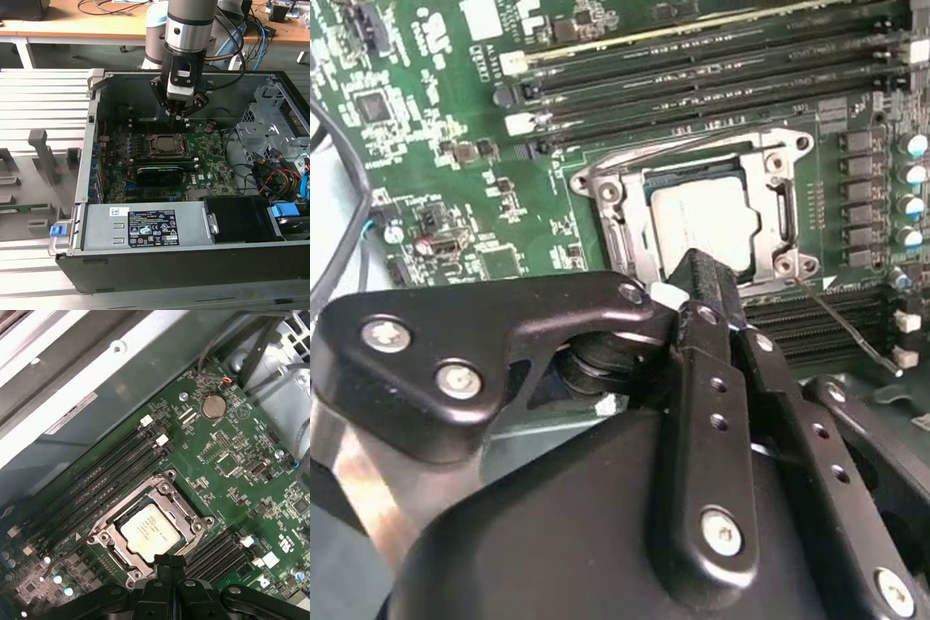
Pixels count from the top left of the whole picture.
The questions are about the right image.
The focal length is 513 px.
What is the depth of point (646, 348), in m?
0.11
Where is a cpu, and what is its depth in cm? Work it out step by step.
Position in the image: (702, 220)
Edge pixels: (656, 237), (758, 221)
Span in pixels = √((758 − 656)² + (237 − 221)²) = 103 px
Physical span ≈ 4.5 cm
Distance from the camera = focal length × physical span ÷ span in pixels = 513 × 4.5 ÷ 103 = 22.4 cm
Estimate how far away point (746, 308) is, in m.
0.25
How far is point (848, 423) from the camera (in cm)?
10.9
